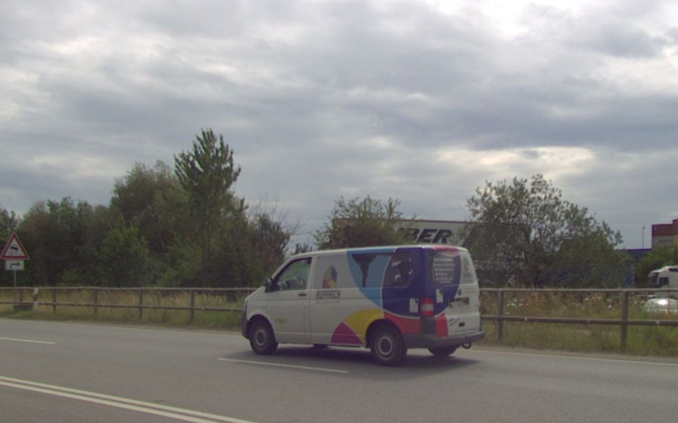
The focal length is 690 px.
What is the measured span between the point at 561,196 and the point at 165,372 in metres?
20.4

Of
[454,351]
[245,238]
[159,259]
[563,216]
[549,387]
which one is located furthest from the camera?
[159,259]

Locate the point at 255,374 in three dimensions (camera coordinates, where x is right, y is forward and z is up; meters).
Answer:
(-1.26, 10.41, -2.42)

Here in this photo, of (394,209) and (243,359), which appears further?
(394,209)

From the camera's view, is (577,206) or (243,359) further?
(577,206)

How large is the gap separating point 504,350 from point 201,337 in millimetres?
10226

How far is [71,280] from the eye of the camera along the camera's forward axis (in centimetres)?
4945

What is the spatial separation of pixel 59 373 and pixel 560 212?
20949 mm

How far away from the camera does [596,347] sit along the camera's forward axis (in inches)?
507

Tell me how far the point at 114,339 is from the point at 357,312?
898cm

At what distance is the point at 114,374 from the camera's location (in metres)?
10.9

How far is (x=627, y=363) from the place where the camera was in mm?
10758

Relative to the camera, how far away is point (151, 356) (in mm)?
13448

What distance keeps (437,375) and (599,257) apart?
19.9 m

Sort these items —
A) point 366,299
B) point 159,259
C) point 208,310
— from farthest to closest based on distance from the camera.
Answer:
point 159,259
point 208,310
point 366,299

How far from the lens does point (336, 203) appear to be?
27656 mm

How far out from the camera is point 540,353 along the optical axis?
10235 millimetres

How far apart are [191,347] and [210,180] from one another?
69.3 feet

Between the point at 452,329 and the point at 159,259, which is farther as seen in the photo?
the point at 159,259

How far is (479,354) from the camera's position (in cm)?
1000

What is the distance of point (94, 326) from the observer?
22.4 meters

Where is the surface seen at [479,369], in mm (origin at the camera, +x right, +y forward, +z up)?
(2189, 10517, -2382)

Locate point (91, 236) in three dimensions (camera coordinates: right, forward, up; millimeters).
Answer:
(-18893, 53371, -1935)
